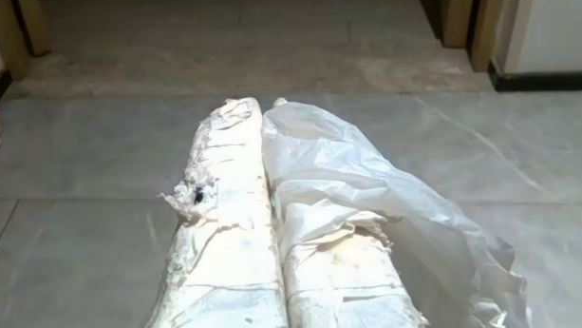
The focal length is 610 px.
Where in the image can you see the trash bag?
[418,240]

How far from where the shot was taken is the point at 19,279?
100.1cm

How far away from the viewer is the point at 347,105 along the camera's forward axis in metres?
1.386

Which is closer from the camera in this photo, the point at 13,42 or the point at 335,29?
the point at 13,42

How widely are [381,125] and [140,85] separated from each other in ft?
1.928

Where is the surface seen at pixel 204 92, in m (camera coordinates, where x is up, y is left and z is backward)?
(0.168, 0.210, -1.444)

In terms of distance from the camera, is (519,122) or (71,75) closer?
(519,122)

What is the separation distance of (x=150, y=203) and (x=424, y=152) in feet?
1.799

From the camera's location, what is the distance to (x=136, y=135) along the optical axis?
131.1 centimetres

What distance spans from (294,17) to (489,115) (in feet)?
2.105

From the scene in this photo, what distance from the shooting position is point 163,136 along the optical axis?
131.0 centimetres

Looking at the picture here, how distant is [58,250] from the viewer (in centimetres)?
105.3

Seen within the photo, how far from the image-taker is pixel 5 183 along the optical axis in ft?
3.915

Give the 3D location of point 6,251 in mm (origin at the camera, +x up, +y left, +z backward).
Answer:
(-158, 514, -1048)

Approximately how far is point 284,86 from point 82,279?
66.8 cm

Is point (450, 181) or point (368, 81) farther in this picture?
point (368, 81)

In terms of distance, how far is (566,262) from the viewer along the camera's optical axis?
3.396ft

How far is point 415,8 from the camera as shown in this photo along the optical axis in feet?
5.766
